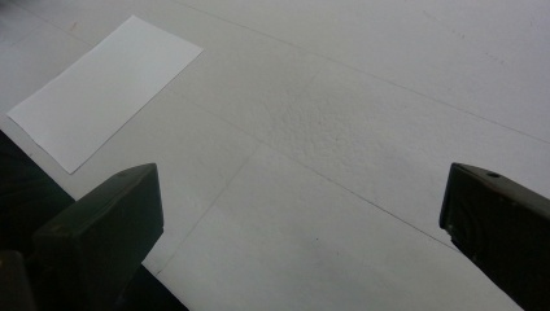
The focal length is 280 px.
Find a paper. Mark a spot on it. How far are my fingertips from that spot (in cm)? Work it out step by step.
Where the fingertips would meet: at (296, 171), depth: about 11.2 cm
Paper: at (77, 112), depth: about 23.8 cm
Forward = object depth - fingertip depth = 23.8 - 11.2 = 12.6 cm
Right of the fingertips: about -17.7 cm
Down from the fingertips: about -4.3 cm
Straight-line distance = sqrt(forward^2 + right^2 + down^2) = sqrt(12.6^2 + (-17.7)^2 + (-4.3)^2) = 22.1 cm
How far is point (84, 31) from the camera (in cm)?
29.2
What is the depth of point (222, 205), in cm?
18.3
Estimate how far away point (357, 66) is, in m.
0.224
